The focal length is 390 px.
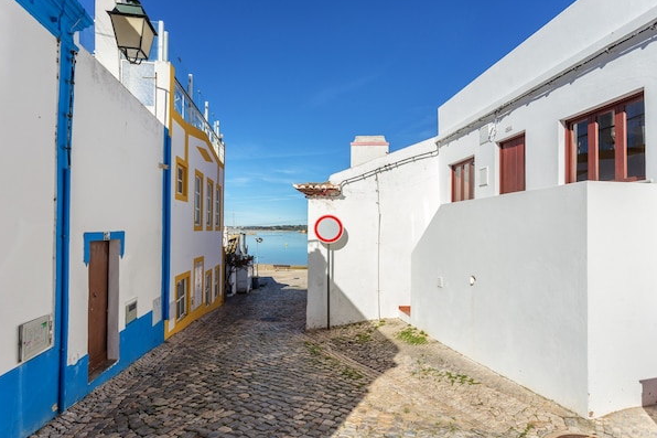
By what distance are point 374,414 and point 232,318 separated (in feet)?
32.7

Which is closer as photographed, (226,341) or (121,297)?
(121,297)

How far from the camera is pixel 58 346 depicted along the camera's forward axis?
206 inches

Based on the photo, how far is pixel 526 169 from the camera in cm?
731

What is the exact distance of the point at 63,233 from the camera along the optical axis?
5301mm

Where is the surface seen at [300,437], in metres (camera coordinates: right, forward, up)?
(-0.32, 4.47, -2.50)

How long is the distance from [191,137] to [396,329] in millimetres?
8410

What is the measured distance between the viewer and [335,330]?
10186mm

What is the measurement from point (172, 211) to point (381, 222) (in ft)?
18.3

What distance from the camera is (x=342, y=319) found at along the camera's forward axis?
10457mm

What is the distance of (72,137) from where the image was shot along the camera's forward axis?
5548mm

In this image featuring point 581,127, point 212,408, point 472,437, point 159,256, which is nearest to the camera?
point 472,437

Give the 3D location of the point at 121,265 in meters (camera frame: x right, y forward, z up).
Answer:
(-3.85, 7.33, -0.86)

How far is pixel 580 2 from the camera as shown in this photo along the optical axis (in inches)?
249

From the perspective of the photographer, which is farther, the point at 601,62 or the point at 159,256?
the point at 159,256

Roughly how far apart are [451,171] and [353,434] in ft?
23.7

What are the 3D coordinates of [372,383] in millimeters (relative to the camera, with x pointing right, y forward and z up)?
(707, 6312, -2658)

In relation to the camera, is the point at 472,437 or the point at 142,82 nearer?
the point at 472,437

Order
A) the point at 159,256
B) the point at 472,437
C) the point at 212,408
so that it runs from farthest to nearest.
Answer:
the point at 159,256
the point at 212,408
the point at 472,437

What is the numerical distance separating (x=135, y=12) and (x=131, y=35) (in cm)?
35

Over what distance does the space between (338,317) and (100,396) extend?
5817mm

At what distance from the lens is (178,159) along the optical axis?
10874 mm

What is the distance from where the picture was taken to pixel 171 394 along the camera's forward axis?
236 inches
